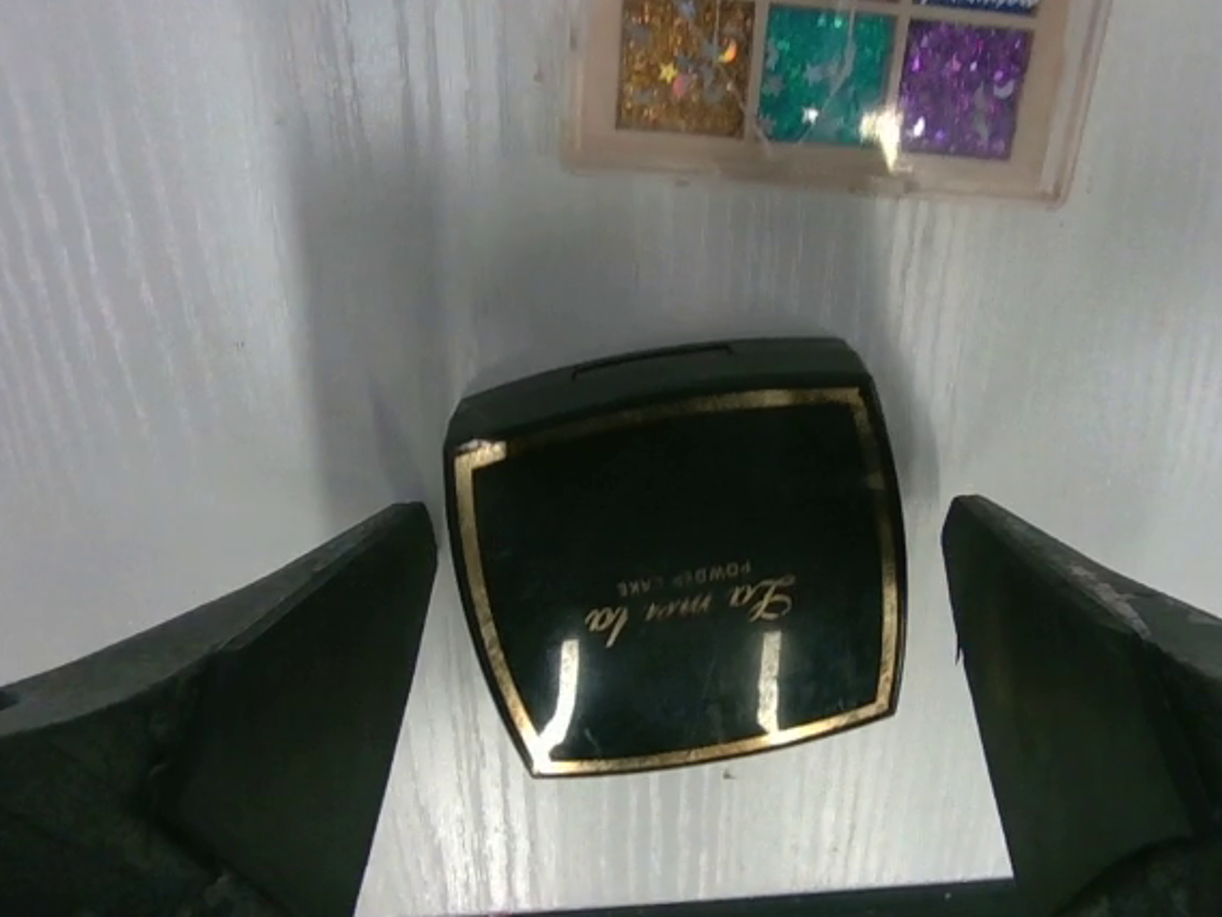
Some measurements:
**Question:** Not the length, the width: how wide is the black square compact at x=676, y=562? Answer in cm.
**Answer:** About 6.6 cm.

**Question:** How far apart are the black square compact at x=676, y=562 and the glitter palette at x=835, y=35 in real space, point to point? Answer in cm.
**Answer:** Around 7.7 cm.

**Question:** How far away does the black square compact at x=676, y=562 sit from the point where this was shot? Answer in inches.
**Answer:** Close to 5.4 in.

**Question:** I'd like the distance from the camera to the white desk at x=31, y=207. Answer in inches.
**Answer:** Approximately 5.0 in.

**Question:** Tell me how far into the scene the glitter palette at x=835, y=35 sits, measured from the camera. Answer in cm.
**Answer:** Its depth is about 12.3 cm.

